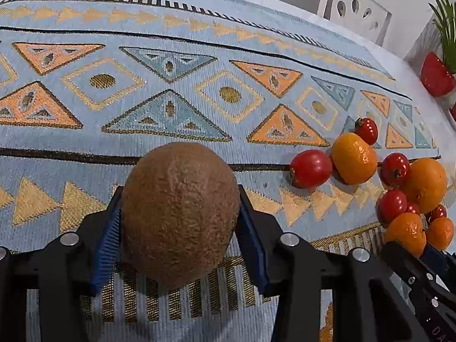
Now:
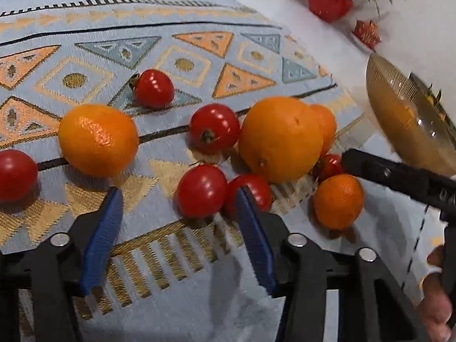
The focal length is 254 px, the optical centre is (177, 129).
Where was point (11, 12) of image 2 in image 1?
[242, 22]
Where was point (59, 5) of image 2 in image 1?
[278, 31]
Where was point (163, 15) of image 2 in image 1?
[350, 69]
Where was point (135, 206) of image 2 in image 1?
[362, 207]
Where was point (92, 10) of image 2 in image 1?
[306, 47]
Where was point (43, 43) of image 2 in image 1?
[288, 66]
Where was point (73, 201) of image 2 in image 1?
[336, 196]
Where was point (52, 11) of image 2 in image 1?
[278, 36]
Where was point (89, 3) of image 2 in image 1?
[299, 38]
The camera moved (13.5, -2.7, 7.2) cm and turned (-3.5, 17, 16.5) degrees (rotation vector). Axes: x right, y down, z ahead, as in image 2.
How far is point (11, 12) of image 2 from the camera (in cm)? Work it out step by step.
In image 1: (242, 22)
Lens distortion: too large to triangulate
Depth ≈ 21.2 cm
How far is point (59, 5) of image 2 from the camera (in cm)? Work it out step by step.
In image 1: (278, 31)
Lens distortion: too large to triangulate
Depth ≈ 24.5 cm
